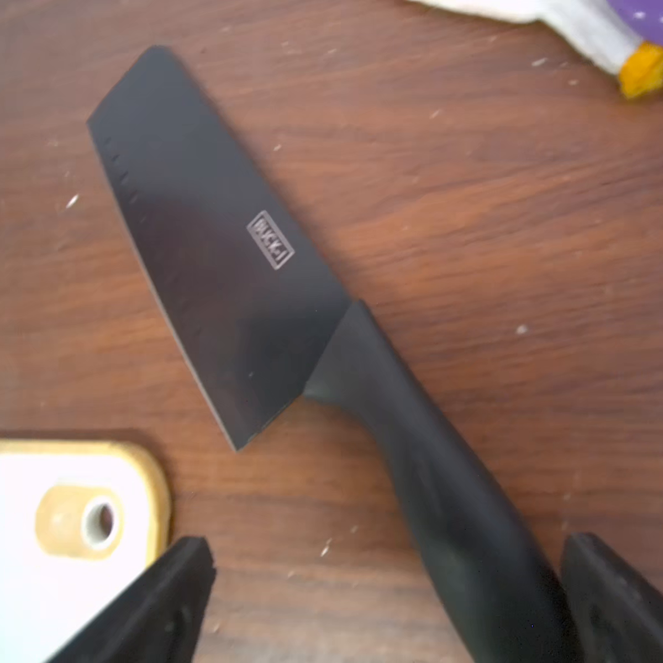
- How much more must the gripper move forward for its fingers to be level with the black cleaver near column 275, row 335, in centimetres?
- 6.3 cm
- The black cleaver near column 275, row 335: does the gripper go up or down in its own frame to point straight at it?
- up
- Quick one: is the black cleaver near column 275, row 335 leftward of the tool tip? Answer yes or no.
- yes
